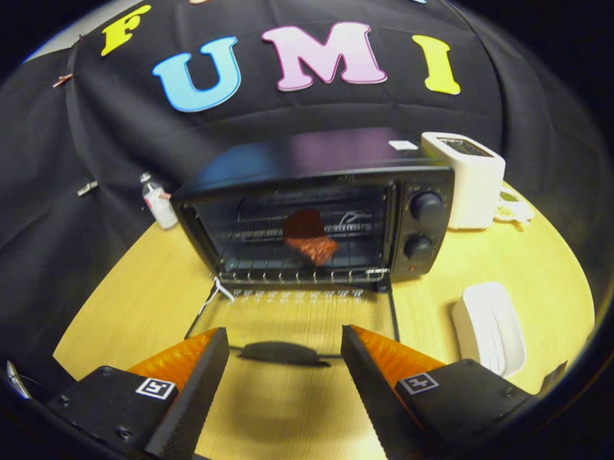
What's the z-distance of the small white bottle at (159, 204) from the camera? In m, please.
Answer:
0.52 m.
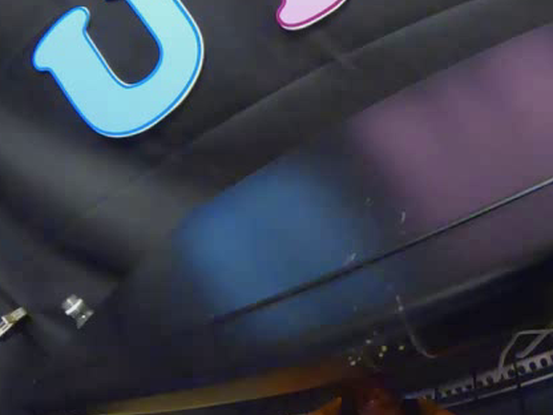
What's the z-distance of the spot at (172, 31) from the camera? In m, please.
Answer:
0.62 m.
